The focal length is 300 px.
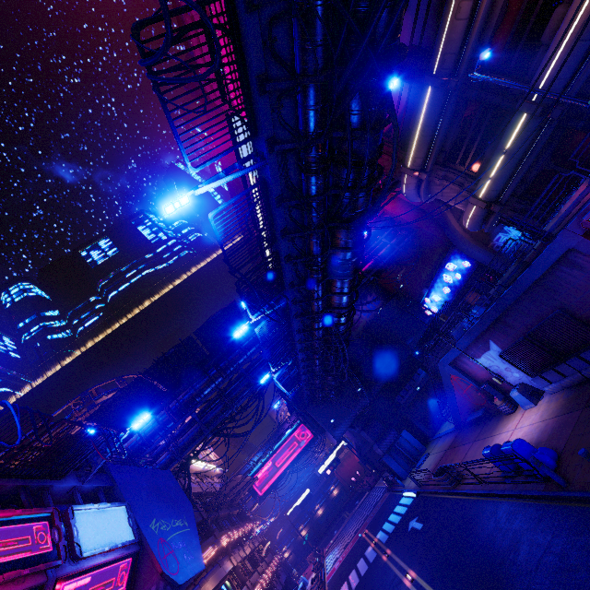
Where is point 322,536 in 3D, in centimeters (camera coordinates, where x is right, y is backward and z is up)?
(537, -5822, -4776)

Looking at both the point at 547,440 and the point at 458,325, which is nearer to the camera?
the point at 547,440

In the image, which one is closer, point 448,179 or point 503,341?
point 503,341

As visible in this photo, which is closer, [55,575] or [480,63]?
[55,575]

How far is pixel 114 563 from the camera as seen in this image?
1077 centimetres

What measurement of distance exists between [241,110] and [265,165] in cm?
167

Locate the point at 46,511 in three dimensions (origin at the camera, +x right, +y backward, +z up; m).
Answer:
(-7.47, -8.88, -6.50)

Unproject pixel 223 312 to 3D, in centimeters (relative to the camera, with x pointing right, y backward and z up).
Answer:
(-574, -2369, -137)

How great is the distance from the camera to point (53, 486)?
1054 centimetres

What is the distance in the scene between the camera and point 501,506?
1234cm

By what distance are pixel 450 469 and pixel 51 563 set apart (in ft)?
61.4

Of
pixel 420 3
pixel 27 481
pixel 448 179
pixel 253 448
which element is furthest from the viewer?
pixel 253 448

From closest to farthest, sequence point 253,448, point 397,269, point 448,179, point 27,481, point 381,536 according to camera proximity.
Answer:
point 27,481
point 448,179
point 381,536
point 397,269
point 253,448

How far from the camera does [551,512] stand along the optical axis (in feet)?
31.6

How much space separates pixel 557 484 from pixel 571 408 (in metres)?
4.06

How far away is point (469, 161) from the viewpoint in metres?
17.3

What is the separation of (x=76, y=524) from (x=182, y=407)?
47.2ft

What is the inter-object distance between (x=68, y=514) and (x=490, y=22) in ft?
82.0

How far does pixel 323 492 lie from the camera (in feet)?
215

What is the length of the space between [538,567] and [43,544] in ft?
46.4

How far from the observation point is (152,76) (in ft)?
18.0

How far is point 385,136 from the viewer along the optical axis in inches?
792

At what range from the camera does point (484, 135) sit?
15945 millimetres
